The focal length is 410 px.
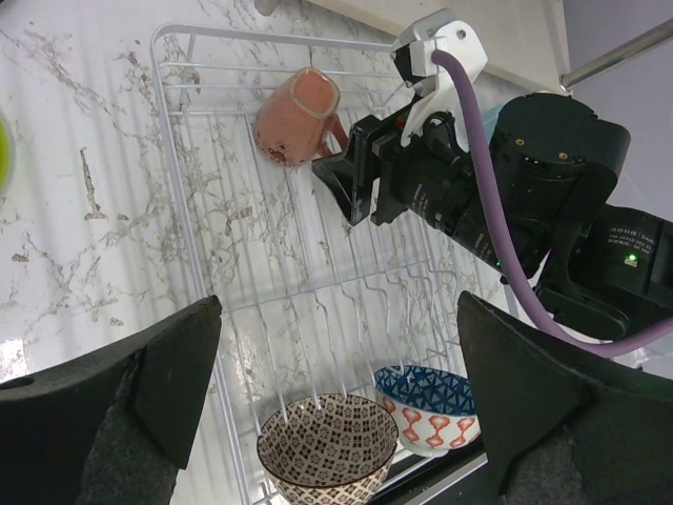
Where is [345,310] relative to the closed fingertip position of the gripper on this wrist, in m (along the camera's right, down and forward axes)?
(0.005, 0.044, 0.307)

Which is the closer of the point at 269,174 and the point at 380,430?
the point at 380,430

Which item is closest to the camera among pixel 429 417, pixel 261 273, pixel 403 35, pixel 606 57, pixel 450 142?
pixel 403 35

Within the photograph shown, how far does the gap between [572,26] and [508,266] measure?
0.786 m

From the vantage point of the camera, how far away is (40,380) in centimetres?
7.7

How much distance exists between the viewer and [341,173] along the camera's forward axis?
356 mm

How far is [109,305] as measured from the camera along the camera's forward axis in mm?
343

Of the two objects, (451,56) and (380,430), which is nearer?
(451,56)

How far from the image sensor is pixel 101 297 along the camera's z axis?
13.41 inches

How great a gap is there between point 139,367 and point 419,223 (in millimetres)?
463

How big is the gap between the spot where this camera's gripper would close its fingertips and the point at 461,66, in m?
0.162

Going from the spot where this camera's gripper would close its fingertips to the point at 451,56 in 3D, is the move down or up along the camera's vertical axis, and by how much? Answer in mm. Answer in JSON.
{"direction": "up", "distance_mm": 133}

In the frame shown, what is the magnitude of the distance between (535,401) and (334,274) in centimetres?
37.0

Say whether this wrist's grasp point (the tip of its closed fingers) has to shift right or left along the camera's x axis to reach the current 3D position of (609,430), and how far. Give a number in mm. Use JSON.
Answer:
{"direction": "right", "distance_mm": 44}

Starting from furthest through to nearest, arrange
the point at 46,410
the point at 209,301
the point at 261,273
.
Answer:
the point at 261,273 → the point at 209,301 → the point at 46,410

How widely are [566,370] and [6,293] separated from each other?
1.238 feet

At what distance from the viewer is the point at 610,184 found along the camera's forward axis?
0.697 feet

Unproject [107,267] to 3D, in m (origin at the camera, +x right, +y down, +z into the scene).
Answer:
(-0.198, 0.012, 0.346)

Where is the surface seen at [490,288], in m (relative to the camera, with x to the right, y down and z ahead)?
(0.208, 0.049, 0.578)

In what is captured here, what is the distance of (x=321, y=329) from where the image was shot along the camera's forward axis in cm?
43.8

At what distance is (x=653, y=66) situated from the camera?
666 millimetres

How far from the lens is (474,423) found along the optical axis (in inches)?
13.74

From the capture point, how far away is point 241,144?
42.0cm

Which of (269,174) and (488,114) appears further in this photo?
(488,114)

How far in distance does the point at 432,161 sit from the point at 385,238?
209 mm

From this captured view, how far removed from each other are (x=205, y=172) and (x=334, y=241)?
0.503 ft

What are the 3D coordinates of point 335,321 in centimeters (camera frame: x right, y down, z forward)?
(-0.7, 7.3, 44.8)
